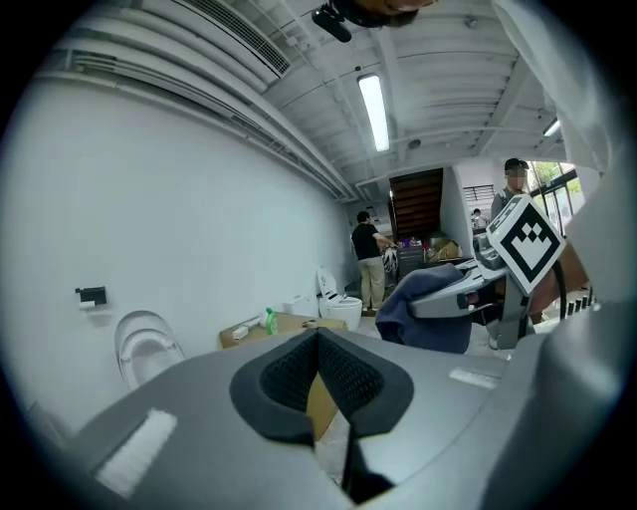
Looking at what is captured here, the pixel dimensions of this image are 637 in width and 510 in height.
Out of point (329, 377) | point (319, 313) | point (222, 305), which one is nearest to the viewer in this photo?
point (329, 377)

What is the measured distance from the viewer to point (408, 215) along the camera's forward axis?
3.63 m

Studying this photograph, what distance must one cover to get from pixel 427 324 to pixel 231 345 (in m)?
1.16

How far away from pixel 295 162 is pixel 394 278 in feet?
9.82

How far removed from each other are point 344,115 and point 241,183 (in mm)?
1496

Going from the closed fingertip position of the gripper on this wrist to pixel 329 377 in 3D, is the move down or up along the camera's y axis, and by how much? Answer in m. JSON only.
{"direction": "down", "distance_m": 0.031}

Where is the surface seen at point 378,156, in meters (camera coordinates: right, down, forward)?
(1.121, -1.786, 2.392)

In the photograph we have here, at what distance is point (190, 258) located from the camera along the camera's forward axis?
85.0 cm

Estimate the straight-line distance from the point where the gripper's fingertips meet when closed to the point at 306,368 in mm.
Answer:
37

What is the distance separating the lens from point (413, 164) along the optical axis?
2.32m

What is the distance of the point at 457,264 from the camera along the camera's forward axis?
1752 millimetres

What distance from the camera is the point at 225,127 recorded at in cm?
100.0

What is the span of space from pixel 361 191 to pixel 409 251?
1.71 m

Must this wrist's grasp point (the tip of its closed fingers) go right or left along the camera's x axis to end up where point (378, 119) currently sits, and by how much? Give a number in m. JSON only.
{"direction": "right", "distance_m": 0.622}

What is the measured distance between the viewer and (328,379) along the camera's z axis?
8.6 cm

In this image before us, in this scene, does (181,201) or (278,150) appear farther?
(278,150)

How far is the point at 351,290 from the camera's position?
3.24m

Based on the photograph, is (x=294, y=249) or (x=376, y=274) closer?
(x=294, y=249)

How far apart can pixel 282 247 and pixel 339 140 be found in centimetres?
180.1

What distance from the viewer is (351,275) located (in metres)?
3.75

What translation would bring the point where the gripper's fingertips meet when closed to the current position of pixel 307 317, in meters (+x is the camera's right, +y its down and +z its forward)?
(-0.100, 0.480, 1.086)

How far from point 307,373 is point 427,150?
138.51 inches

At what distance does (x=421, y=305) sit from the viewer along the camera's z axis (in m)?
0.15

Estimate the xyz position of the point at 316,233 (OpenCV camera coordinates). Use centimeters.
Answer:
(-3.3, -32.1, 241.3)

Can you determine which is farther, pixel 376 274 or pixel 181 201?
pixel 376 274

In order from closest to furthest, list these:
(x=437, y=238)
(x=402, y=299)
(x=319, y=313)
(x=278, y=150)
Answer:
(x=402, y=299) → (x=278, y=150) → (x=319, y=313) → (x=437, y=238)

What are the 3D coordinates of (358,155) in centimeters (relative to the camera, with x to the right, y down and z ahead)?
(71.5, -171.4, 232.4)
